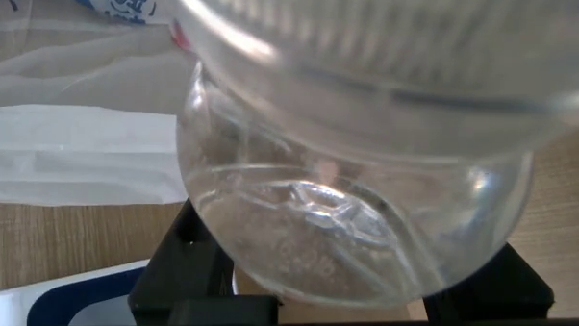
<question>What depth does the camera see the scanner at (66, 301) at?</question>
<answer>Close to 15 centimetres.</answer>
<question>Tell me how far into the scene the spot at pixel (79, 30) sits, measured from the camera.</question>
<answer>22 centimetres or so.</answer>
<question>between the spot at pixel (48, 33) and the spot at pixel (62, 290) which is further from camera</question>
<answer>That's the spot at pixel (48, 33).</answer>
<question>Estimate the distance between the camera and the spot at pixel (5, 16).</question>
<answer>The depth is 20 centimetres.</answer>
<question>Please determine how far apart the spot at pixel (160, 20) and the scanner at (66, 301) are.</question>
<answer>Approximately 23 centimetres.</answer>
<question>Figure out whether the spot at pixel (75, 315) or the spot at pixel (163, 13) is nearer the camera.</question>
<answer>It's the spot at pixel (75, 315).</answer>
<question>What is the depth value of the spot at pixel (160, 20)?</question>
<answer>27 centimetres or so.</answer>
